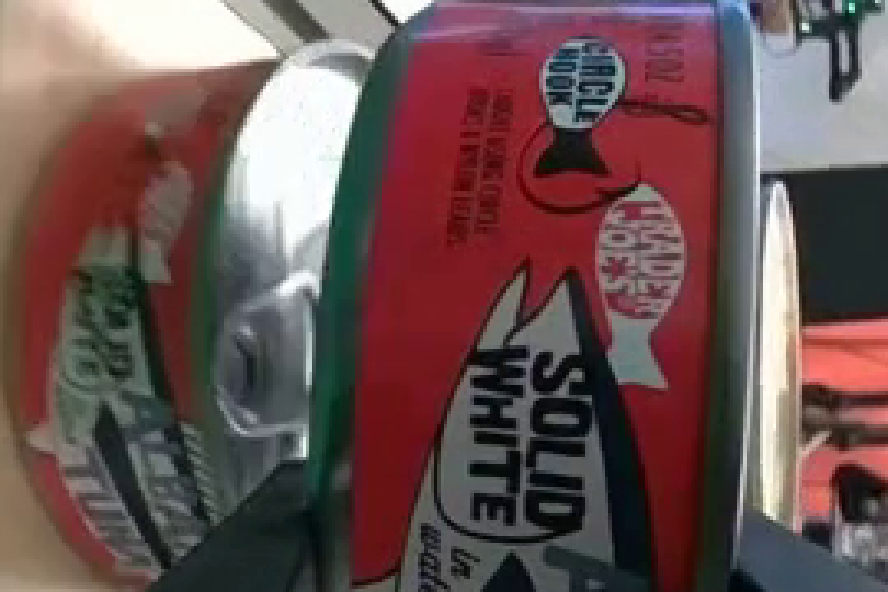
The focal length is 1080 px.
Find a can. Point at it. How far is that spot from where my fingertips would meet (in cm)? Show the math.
Where the fingertips would meet: at (506, 519), depth ≈ 10.9 cm
Can: at (169, 258), depth ≈ 12.8 cm
Forward = object depth - fingertip depth = 12.8 - 10.9 = 1.9 cm
Right of the fingertips ≈ -3.8 cm
Down from the fingertips ≈ -2.8 cm
Total distance = √(forward² + right² + down²) = √(1.9² + (-3.8)² + (-2.8)²) = 5.1 cm
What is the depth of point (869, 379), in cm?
459.5
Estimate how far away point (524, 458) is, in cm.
8.1
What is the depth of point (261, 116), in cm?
13.7
